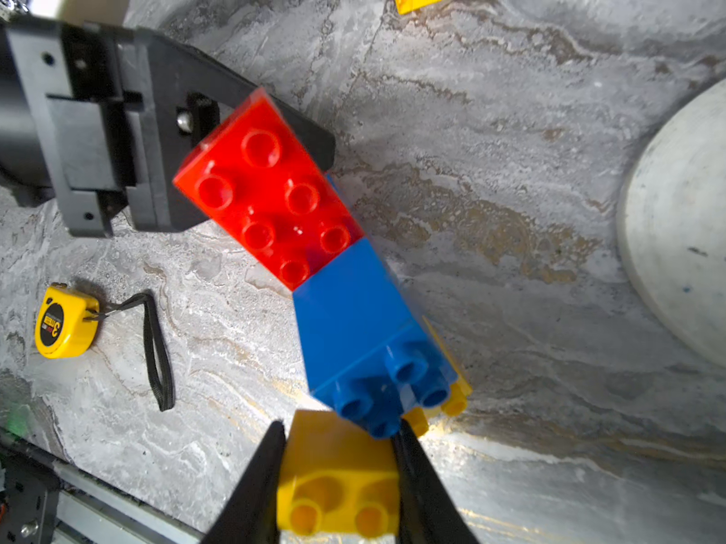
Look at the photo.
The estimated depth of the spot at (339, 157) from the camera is 0.198 m.
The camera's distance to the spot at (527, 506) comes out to 0.149 m.
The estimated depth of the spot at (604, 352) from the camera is 0.145 m.
